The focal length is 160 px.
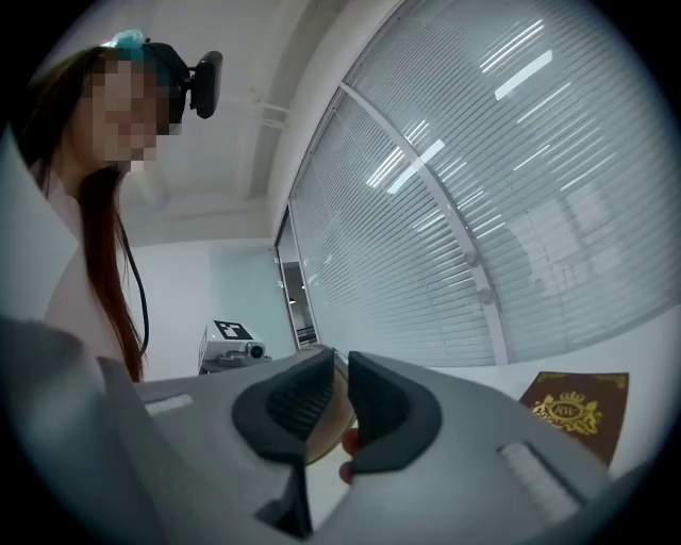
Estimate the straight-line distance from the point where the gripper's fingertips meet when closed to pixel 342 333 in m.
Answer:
0.859

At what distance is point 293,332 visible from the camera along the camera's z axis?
1942 millimetres

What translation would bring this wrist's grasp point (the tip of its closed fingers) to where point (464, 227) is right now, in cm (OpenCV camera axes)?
(33.2, -16.7, 24.8)

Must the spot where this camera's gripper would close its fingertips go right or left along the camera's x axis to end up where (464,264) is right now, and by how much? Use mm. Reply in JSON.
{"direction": "right", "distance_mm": 345}

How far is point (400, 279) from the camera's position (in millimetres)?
563

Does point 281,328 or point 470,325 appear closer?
point 470,325

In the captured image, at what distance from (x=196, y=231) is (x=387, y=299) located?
114.79 inches

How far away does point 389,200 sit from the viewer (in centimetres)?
56.8

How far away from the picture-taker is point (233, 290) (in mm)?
1799

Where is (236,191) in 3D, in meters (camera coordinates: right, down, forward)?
(-1.790, -1.359, 2.288)

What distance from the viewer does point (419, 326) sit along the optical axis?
0.504m

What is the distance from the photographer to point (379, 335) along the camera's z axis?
66.7 cm

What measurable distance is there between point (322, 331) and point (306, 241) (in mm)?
693

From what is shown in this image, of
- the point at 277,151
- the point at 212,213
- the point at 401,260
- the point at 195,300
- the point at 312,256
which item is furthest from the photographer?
the point at 212,213

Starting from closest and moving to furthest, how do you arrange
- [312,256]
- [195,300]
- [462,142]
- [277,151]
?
[462,142] → [312,256] → [195,300] → [277,151]

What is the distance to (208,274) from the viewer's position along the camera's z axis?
1693 mm

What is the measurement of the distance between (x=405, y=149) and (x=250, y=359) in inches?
27.65

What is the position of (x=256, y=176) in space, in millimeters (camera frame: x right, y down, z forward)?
(-1387, -1550, 2228)

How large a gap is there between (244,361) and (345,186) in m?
0.839

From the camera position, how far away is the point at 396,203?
0.547 metres

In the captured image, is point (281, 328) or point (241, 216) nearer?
point (281, 328)

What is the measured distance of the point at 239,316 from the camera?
1730mm

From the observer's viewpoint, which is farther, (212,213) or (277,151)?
(212,213)

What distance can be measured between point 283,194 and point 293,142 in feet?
1.824

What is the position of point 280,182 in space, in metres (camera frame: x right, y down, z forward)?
(-0.730, -1.053, 1.707)

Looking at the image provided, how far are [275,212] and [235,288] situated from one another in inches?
45.14

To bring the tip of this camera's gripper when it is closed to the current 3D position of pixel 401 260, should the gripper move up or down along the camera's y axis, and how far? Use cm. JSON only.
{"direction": "up", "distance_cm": 9.0}
